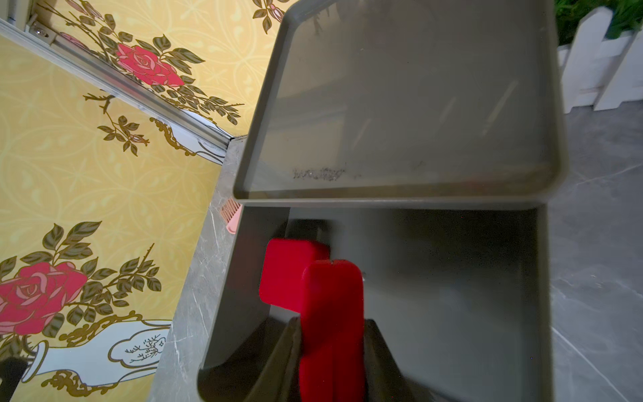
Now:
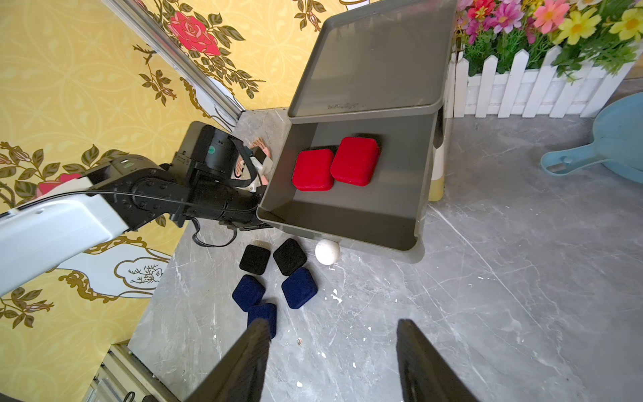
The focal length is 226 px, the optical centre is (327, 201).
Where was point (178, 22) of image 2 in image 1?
[126, 56]
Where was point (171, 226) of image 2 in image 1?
[168, 288]
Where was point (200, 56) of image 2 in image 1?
[165, 90]
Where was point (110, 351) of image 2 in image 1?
out of view
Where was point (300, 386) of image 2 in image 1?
out of view
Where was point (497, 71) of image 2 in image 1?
[607, 36]
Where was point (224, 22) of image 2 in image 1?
[173, 45]
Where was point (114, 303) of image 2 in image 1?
[115, 390]
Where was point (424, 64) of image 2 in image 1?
[479, 67]
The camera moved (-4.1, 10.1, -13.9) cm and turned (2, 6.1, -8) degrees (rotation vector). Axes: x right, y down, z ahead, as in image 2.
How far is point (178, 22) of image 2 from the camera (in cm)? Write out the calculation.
Same point in image 1: (126, 56)
Lens distortion: small, but non-square pixels can throw off triangulation
Depth by eye: about 56.4 cm
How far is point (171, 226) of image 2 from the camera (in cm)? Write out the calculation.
Same point in image 1: (168, 288)
Lens distortion: small
With the camera's turn undone = (168, 288) rotated by (-2, -6.1, 8) degrees = (114, 278)
Disparity in x = 114 - 171 = -57 px
Pixels from centre = 114 - 327 = -213 px
Depth = (focal length * move right - pixels from centre * move ahead) / disparity = (226 * (-4.1) - (-213) * (-13.9)) / (-57) = (-926.6 - 2960.7) / (-57) = -3887.3 / (-57) = 68.2 cm
